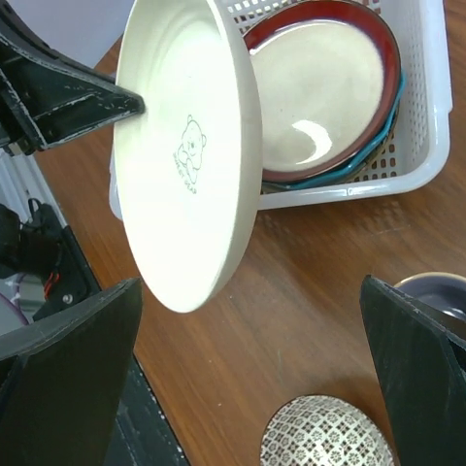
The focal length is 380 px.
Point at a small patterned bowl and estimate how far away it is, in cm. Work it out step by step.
Position in the image: (317, 429)
Endpoints: (265, 430), (379, 430)
Size in pixels = 379 - 265 = 114 px
Real size ~ 9.9 cm
Depth = focal length * real size / size in pixels = 380 * 9.9 / 114 = 33.0 cm
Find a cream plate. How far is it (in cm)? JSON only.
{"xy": [188, 160], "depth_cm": 25.0}
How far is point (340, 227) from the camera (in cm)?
41.5
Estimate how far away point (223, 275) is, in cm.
18.7
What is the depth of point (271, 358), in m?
0.416
